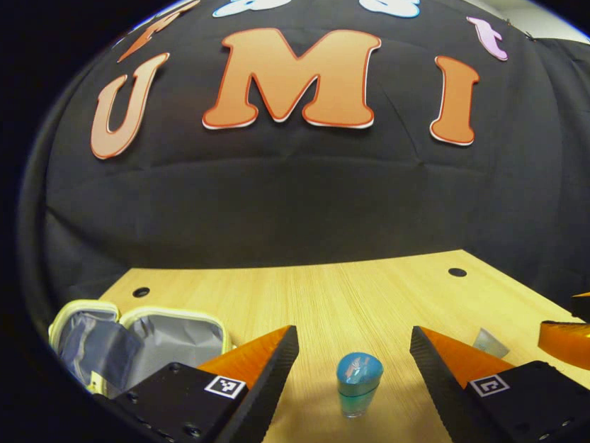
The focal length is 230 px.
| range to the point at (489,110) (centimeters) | 40.6 |
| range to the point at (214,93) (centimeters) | 42.8 |
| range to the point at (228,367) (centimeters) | 8.8 |
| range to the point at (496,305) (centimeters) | 32.5 |
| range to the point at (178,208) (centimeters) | 54.5 |
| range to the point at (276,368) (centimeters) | 9.4 |
